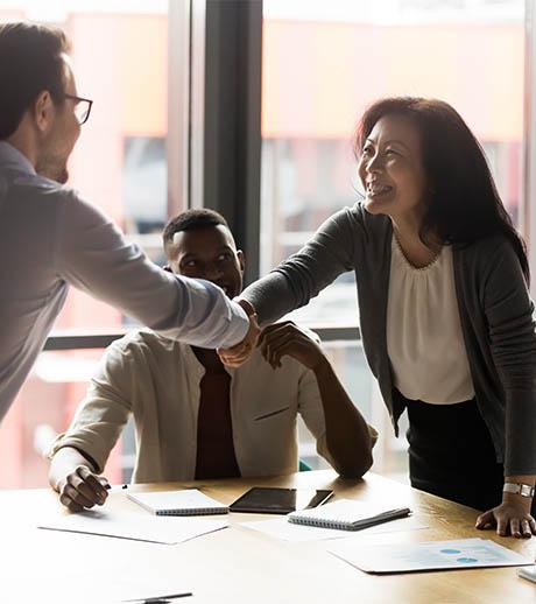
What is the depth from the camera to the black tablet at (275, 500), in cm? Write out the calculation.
Edges: (229, 509), (334, 494)
True size parallel to the image plane ≈ 23.8 cm
Size in the image = √((334 - 229)² + (509 - 494)²) = 106 px
Focal length ≈ 1160 px
Depth = focal length × true size / size in the image = 1160 × 23.8 / 106 = 260.5 cm
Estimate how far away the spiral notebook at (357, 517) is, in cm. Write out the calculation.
Edges: (288, 521), (410, 509)
True size parallel to the image plane ≈ 26.0 cm
Size in the image = √((410 - 288)² + (521 - 509)²) = 123 px
Depth = focal length × true size / size in the image = 1160 × 26.0 / 123 = 245.2 cm
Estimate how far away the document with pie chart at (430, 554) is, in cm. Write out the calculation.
Edges: (343, 560), (515, 551)
True size parallel to the image plane ≈ 32.3 cm
Size in the image = √((515 - 343)² + (560 - 551)²) = 172 px
Depth = focal length × true size / size in the image = 1160 × 32.3 / 172 = 217.8 cm
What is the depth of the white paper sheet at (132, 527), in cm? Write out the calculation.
Edges: (38, 521), (214, 531)
True size parallel to the image plane ≈ 36.7 cm
Size in the image = √((214 - 38)² + (531 - 521)²) = 176 px
Depth = focal length × true size / size in the image = 1160 × 36.7 / 176 = 241.9 cm
